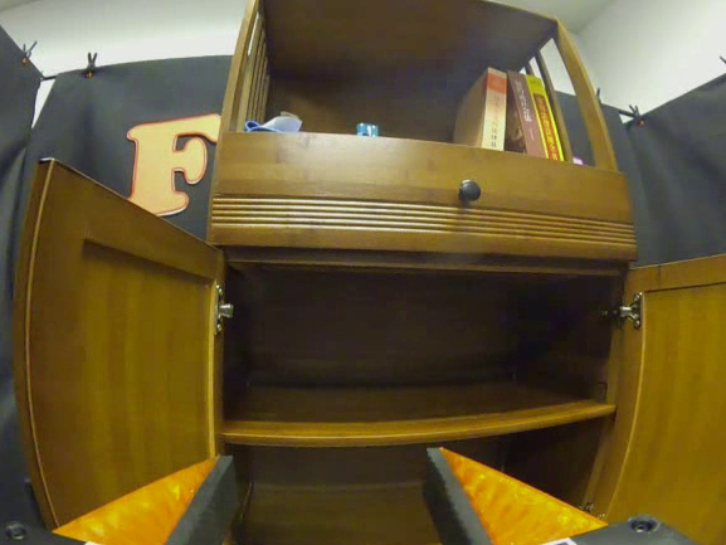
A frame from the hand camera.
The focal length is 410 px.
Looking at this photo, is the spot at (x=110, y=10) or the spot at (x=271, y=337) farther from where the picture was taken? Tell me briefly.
Farther: the spot at (x=110, y=10)
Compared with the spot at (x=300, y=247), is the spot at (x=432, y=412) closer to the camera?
No
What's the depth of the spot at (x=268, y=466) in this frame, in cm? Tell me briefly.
Somewhere near 77.4 centimetres.
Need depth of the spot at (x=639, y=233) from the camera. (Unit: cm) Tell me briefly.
About 108.7 centimetres.
